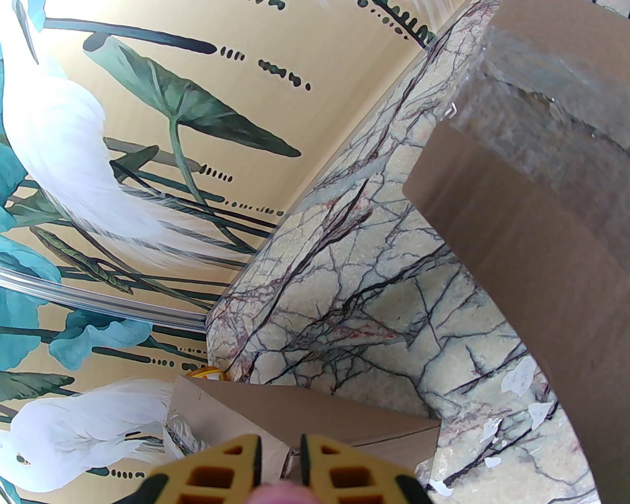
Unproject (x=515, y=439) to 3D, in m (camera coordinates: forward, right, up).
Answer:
(0.171, 0.180, -0.143)

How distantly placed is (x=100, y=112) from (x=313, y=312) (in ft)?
1.338

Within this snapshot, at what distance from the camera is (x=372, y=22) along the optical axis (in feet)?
1.093

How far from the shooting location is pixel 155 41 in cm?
31.6

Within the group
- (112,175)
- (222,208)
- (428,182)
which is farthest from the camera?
(222,208)

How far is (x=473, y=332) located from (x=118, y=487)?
27.11 inches

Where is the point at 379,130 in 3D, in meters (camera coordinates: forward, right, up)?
(0.397, 0.126, 0.163)

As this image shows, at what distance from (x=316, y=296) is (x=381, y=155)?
0.201 meters

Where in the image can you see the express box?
(305, 412)

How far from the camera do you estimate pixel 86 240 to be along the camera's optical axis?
55.7 centimetres

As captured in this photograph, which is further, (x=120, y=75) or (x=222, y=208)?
(x=222, y=208)

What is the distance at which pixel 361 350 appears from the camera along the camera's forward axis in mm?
347

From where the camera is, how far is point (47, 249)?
21.72 inches

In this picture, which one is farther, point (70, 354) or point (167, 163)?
point (70, 354)

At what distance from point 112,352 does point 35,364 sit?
0.660 ft

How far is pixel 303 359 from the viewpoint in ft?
1.405

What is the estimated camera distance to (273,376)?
1.568 ft

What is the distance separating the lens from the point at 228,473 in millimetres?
63
